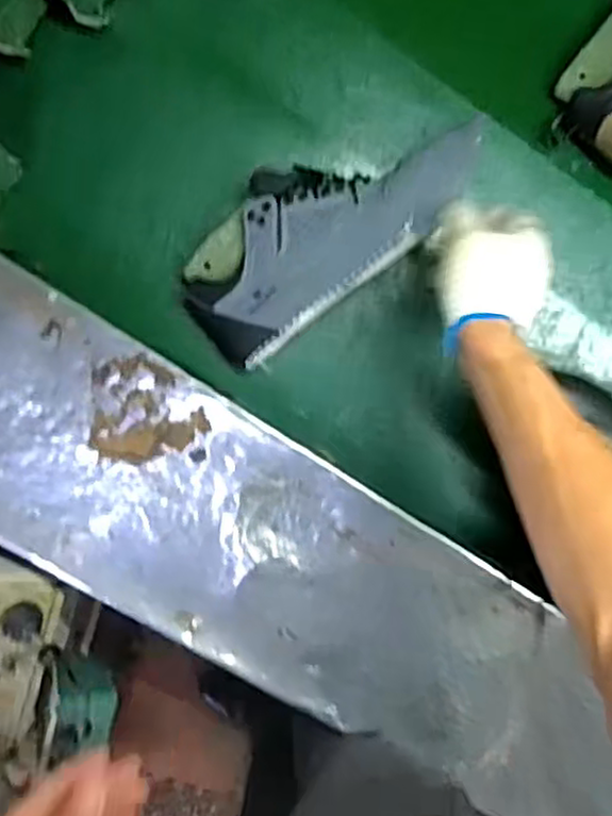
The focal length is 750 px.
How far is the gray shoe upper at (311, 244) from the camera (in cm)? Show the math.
Edges: (200, 329), (476, 121)
True size ≈ 31.9 cm
Apparent size = √((476 − 200)² + (329 − 121)²) = 346 px
Depth = focal length × true size ÷ apparent size = 750 × 31.9 ÷ 346 = 69.1 cm
